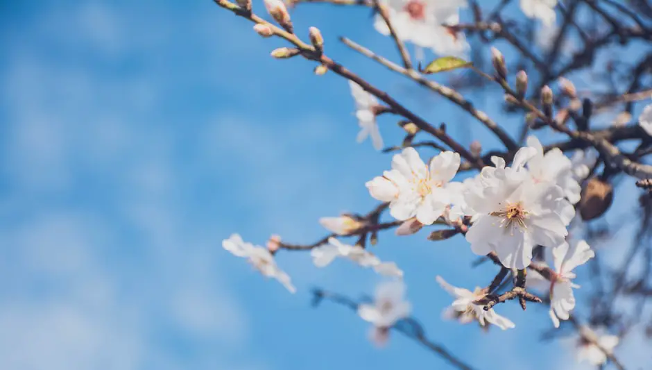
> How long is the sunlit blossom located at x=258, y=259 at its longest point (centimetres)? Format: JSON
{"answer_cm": 3.9}
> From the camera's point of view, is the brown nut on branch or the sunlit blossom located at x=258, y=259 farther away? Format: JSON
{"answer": "sunlit blossom"}
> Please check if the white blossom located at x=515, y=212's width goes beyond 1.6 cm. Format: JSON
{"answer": true}
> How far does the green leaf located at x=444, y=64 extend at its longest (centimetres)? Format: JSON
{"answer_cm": 1.9}
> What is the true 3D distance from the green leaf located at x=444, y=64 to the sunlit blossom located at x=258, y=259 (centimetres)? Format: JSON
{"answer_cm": 13.5}
